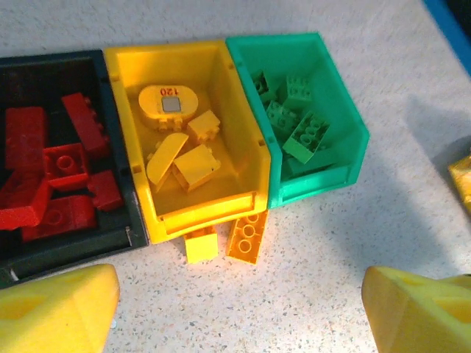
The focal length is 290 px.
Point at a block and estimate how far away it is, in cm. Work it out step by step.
Pixel: (247, 229)
Edge pixels: (230, 230), (262, 238)
Apparent span = sqrt((262 - 230)^2 + (238 - 230)^2) = 33 px
Physical span: about 3.5 cm
Distance from the camera = focal length * physical span / apparent span = 290 * 3.5 / 33 = 30.8 cm
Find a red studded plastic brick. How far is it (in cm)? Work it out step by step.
Pixel: (96, 141)
Edge pixels: (73, 94), (102, 156)
Apparent span = sqrt((102 - 73)^2 + (156 - 94)^2) = 68 px
Physical span: about 6.9 cm
Distance from the camera = focal length * physical span / apparent span = 290 * 6.9 / 68 = 29.4 cm
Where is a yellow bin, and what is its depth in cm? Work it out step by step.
Pixel: (202, 65)
Edge pixels: (168, 44), (216, 223)
Apparent span = sqrt((216 - 168)^2 + (223 - 44)^2) = 185 px
Physical span: about 18.2 cm
Distance from the camera = focal length * physical span / apparent span = 290 * 18.2 / 185 = 28.5 cm
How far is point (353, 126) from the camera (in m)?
0.313
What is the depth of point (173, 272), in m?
0.287
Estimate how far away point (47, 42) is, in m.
0.334
